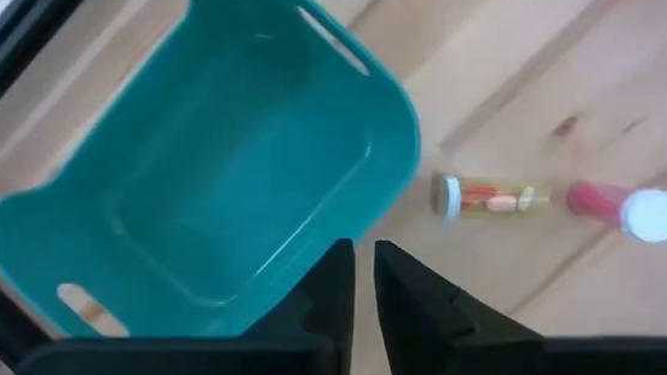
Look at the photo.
Camera-to-point x=235, y=230 range?
A) 60 centimeters
B) 28 centimeters
C) 41 centimeters
D) 88 centimeters
-> B
From the camera, how far is point x=276, y=282?
A) 13 centimeters
B) 27 centimeters
-> B
What distance is point x=593, y=42 from the camera at?
A) 68 centimeters
B) 26 centimeters
C) 42 centimeters
-> B
